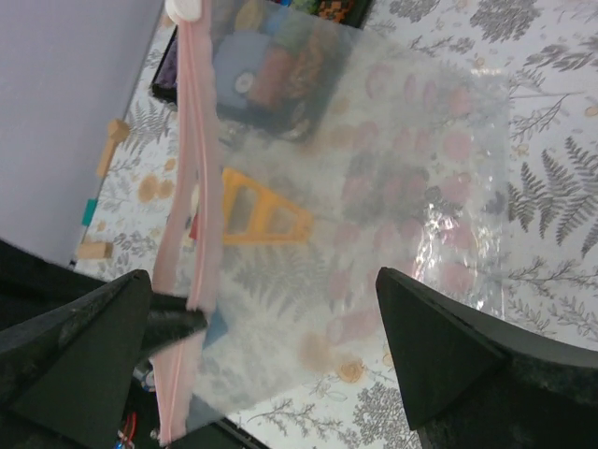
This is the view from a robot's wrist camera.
Of the spot at x=480, y=155 and the spot at x=16, y=220, which one is farther from the camera?
Answer:
spot at x=16, y=220
Estimate how far from the lens the spot at x=99, y=224 is. Use m.
Answer:
0.655
Can you measure the spot at x=16, y=220 to the spot at x=99, y=224 in m?
Answer:
0.146
Tell me how far into the scene the spot at x=144, y=412 sits, measured from the camera. Use m.
Answer:
0.509
Say the depth of the spot at x=327, y=202. Use m.
Answer:
0.457
